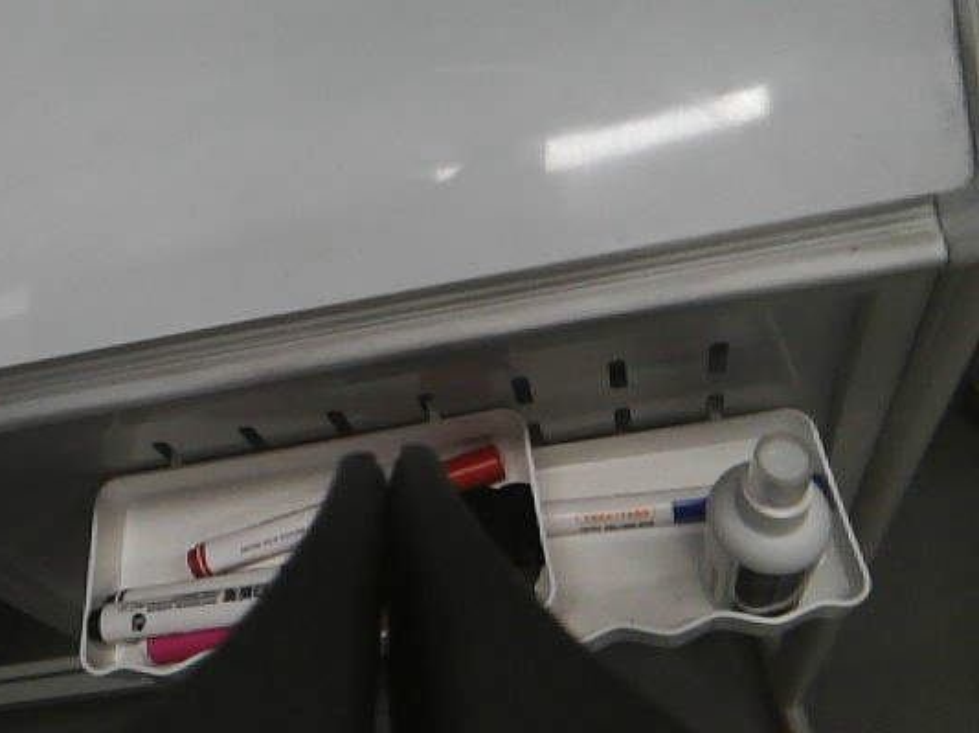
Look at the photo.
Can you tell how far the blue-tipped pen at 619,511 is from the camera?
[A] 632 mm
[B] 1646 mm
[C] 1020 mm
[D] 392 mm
D
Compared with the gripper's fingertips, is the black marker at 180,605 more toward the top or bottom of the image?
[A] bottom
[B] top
A
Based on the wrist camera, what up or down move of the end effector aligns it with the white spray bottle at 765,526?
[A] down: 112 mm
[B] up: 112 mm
A
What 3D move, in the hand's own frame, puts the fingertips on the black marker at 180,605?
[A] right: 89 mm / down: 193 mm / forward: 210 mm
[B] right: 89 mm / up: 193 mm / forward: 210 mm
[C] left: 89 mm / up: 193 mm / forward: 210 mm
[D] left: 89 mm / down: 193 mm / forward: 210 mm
D
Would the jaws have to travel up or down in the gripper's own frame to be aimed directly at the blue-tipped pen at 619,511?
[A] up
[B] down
B
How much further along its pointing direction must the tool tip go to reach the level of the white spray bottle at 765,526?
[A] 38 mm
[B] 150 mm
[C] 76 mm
B
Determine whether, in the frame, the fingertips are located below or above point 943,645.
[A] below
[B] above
B
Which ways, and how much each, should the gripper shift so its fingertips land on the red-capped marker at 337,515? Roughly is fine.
Left: 7 mm / up: 15 mm / back: 20 mm
